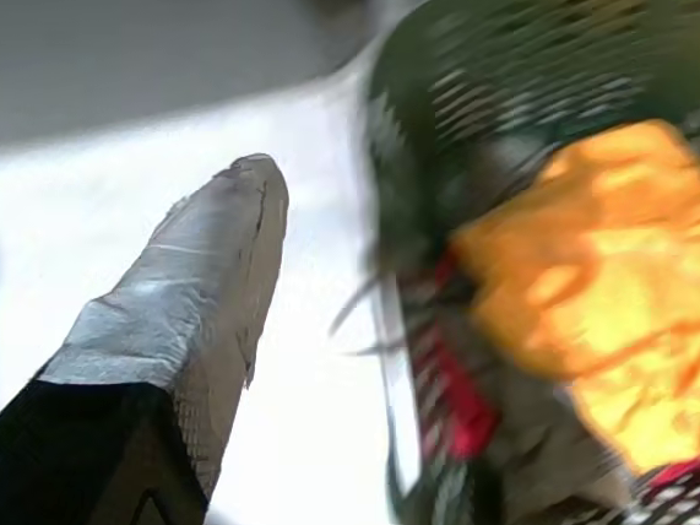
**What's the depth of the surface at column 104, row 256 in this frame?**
Around 73.5 centimetres.

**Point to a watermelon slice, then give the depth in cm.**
I can't see the watermelon slice here.

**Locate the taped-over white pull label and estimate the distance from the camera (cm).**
I can't tell, because I don't see any taped-over white pull label.

